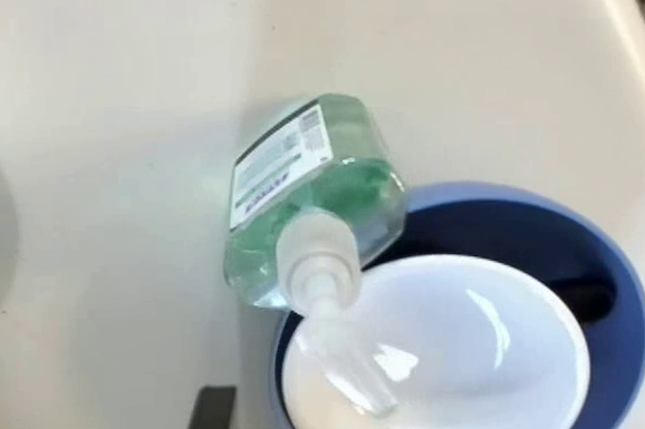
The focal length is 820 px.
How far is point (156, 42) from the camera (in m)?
0.353
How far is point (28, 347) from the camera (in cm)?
42.0
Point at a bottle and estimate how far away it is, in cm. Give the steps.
Position in the image: (317, 191)
Edges: (227, 249), (376, 256)
Apparent size = sqrt((376 - 227)**2 + (256 - 249)**2) = 149 px
Physical size ~ 5.4 cm
Distance = focal length * physical size / apparent size = 820 * 5.4 / 149 = 29.7 cm
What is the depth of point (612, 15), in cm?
35.6
